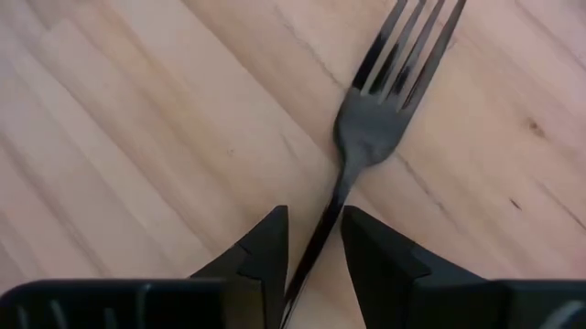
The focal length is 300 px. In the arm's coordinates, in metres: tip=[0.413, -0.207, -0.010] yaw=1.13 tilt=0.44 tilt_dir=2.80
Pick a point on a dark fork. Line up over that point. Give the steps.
Dark fork: pixel (366, 146)
Where the gripper would land: (319, 216)
Offset right in the image ≈ 0.015 m
Offset up in the image ≈ 0.024 m
Image right, in the arm's axes = (cos(yaw), sin(yaw)) = (cos(1.13), sin(1.13)) = (0.427, 0.904)
Image up, in the arm's axes = (-sin(yaw), cos(yaw)) = (-0.904, 0.427)
Move = offset right × image right + offset up × image up = 0.015 × (0.427, 0.904) + 0.024 × (-0.904, 0.427) = (-0.015, 0.024) m
Target = tip + move = (0.413, -0.207) + (-0.015, 0.024) = (0.398, -0.183) m
Length of the move = √((-0.015)² + 0.024²) = 0.028 m
Lined up before moving (within 0.02 m)? 0.028 ≥ 0.02, so no
